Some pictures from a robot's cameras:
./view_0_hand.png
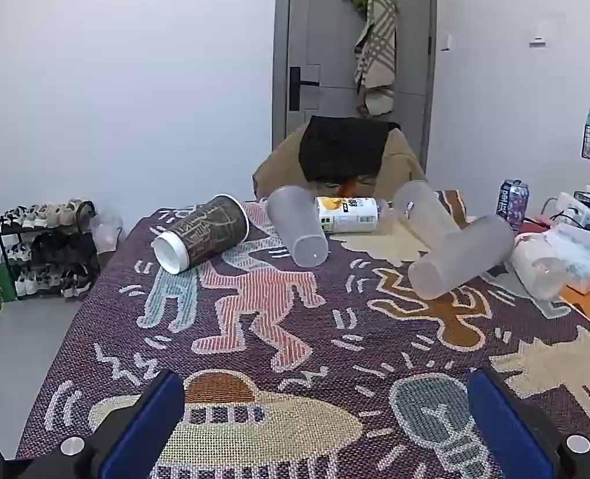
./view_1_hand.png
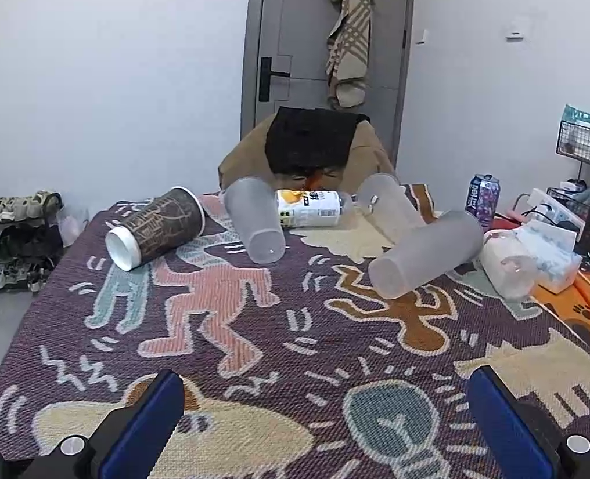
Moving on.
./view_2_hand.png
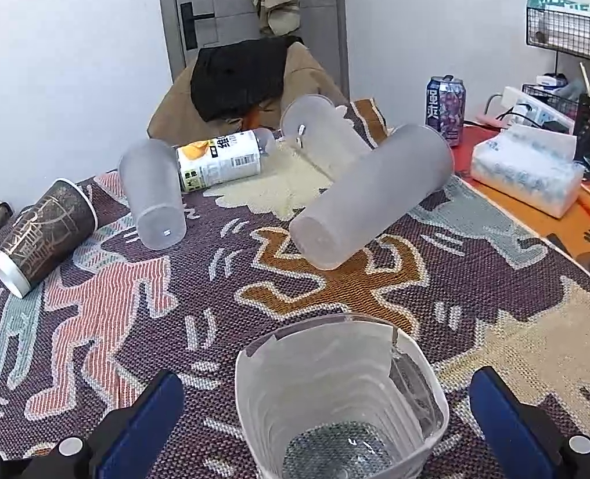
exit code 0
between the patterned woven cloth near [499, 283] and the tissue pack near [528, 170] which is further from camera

Measured from the camera, the farther of the patterned woven cloth near [499, 283] and the tissue pack near [528, 170] is the tissue pack.

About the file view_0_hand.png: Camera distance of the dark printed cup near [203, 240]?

The z-distance from the camera to the dark printed cup near [203, 240] is 504 millimeters.

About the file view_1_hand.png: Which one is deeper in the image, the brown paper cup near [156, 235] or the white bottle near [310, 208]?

Between the white bottle near [310, 208] and the brown paper cup near [156, 235], the object deeper in the scene is the white bottle.

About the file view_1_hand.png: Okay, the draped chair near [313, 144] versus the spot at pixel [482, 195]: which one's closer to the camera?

The draped chair near [313, 144] and the spot at pixel [482, 195] differ in depth, and the closer of them is the spot at pixel [482, 195].

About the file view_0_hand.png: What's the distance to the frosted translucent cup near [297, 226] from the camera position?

The distance from the camera to the frosted translucent cup near [297, 226] is 534 millimeters.

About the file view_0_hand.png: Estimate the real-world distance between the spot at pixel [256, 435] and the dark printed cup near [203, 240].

The segment joining the spot at pixel [256, 435] and the dark printed cup near [203, 240] has a length of 311 millimeters.

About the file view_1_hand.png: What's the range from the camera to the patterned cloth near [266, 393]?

The patterned cloth near [266, 393] lies at roughly 279 millimeters from the camera.

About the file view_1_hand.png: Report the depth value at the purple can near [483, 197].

The purple can near [483, 197] sits 639 millimeters from the camera.

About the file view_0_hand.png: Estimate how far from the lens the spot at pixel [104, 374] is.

The spot at pixel [104, 374] is at a depth of 298 millimeters.

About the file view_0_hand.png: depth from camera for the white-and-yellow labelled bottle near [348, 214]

The estimated depth of the white-and-yellow labelled bottle near [348, 214] from the camera is 612 millimeters.

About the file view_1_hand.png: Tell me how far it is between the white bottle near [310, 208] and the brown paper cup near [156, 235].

The distance separating the white bottle near [310, 208] and the brown paper cup near [156, 235] is roughly 253 millimeters.

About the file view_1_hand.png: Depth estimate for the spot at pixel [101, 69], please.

Seen from the camera, the spot at pixel [101, 69] lies at a depth of 1479 millimeters.

